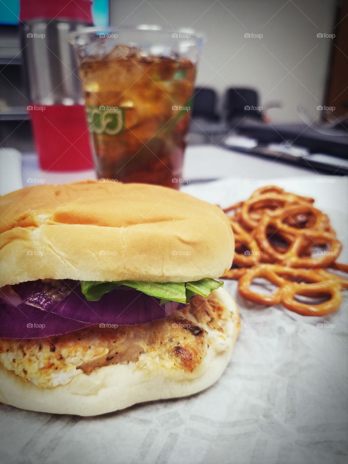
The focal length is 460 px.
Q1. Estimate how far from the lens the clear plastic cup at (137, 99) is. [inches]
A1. 12.7

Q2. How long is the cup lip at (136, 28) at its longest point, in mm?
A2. 90

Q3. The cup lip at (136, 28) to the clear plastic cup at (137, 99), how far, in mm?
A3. 46

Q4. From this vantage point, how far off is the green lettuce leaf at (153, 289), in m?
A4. 0.221

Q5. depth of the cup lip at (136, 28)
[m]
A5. 0.304

